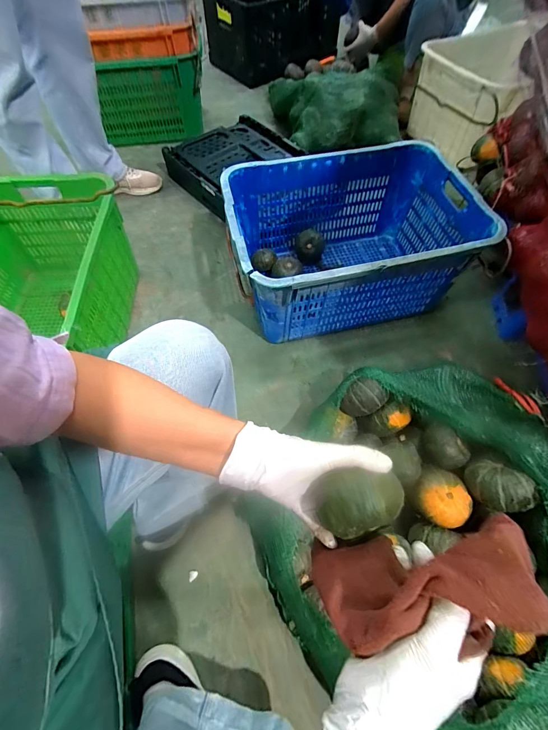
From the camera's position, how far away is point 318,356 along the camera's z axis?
90.6cm

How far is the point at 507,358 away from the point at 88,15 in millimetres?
1565

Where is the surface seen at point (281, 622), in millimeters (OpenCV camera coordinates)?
(15, 500, 643)

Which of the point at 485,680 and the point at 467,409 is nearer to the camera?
the point at 485,680

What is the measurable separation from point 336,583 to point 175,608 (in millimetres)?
529

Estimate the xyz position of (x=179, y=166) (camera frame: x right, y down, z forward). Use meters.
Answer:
(-0.333, -0.697, 1.163)

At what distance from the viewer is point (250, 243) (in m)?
1.02

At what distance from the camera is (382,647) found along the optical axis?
0.24m

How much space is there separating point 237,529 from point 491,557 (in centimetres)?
56.5

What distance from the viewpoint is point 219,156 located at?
1.20 m

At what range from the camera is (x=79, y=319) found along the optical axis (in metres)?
0.71

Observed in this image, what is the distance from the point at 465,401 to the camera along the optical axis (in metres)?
0.67

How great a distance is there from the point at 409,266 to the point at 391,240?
448 millimetres

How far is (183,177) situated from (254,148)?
0.994ft

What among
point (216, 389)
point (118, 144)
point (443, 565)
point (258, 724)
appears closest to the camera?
point (443, 565)

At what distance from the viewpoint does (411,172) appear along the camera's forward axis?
3.001ft

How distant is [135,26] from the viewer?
1.04 metres

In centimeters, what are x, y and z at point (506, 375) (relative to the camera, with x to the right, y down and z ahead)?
(63.0, 2.8, 89.9)

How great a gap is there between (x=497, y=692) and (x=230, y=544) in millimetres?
482

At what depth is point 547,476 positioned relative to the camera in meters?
0.56

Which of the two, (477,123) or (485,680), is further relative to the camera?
(477,123)

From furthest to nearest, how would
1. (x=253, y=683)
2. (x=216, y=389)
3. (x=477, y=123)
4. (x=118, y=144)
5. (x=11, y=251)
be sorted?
(x=118, y=144) > (x=477, y=123) > (x=11, y=251) > (x=253, y=683) > (x=216, y=389)
